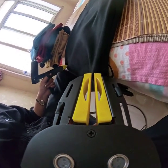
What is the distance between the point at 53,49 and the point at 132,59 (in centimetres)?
53.4

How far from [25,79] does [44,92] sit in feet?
4.447

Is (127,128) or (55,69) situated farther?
(55,69)

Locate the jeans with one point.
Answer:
[94,33]

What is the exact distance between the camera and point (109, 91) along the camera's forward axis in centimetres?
8.4

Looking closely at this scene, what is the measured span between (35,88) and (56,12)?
5.685 ft

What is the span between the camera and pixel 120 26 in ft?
0.415

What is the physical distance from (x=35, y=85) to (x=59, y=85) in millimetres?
1299

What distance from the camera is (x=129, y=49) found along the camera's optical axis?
0.107 meters

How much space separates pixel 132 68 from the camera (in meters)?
0.117

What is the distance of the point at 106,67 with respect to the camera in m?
0.161

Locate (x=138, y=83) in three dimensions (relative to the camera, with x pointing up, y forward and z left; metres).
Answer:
(0.000, 0.119, -0.105)

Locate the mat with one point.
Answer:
(165, 6)

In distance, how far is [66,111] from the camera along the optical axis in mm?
70

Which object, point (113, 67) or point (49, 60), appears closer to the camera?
point (113, 67)

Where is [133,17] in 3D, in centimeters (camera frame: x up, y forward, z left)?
(14.0, 9.4, -10.4)

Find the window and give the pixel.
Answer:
[19,33]

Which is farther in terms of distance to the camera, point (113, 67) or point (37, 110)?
point (37, 110)

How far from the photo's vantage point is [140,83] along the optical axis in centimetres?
11.5

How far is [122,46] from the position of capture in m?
0.121
